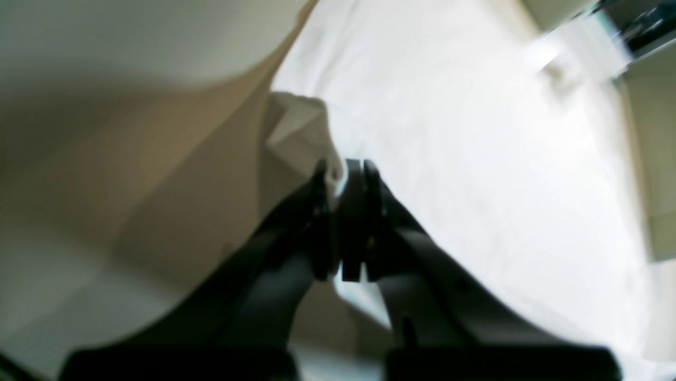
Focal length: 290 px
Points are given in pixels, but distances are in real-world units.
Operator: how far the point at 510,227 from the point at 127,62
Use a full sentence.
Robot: Going straight from the point at 510,227 to the point at 127,62 covers 373 mm.
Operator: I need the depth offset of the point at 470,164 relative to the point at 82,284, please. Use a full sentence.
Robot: Behind the point at 82,284, at a greater camera distance, sits the point at 470,164, by 184 mm.
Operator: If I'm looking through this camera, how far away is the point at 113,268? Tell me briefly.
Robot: The point at 113,268 sits 141 mm from the camera.
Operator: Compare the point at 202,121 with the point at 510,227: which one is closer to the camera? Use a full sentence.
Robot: In this photo, of the point at 202,121 and the point at 510,227, the one closer to the camera is the point at 202,121.
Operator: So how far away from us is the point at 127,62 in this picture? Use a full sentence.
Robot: In this image, the depth of the point at 127,62 is roughly 173 mm.
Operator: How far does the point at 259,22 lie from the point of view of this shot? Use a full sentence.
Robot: In camera coordinates, the point at 259,22 has a depth of 229 mm.
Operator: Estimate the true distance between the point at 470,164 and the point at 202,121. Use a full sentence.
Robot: The point at 202,121 lies at a distance from the point at 470,164 of about 268 mm.
